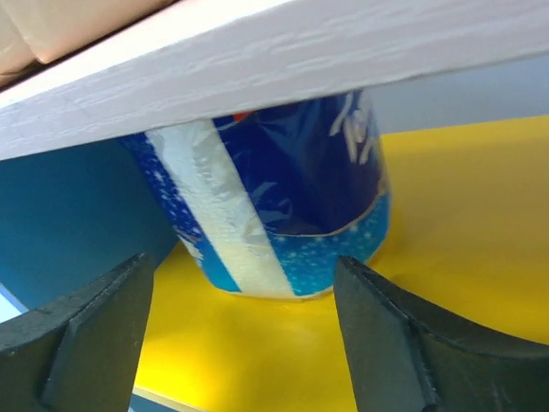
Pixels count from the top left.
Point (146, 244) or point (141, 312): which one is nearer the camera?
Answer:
point (141, 312)
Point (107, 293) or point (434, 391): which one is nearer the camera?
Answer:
point (434, 391)
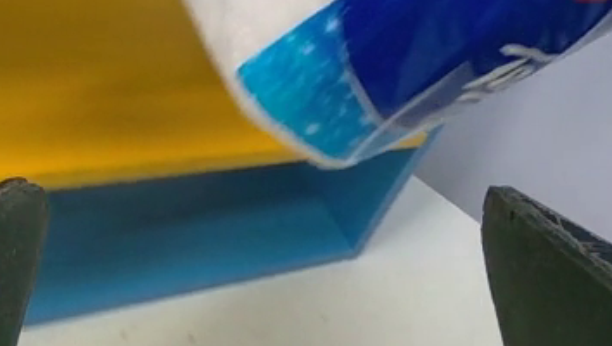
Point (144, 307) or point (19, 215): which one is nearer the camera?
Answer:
point (19, 215)
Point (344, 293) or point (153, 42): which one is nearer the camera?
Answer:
point (153, 42)
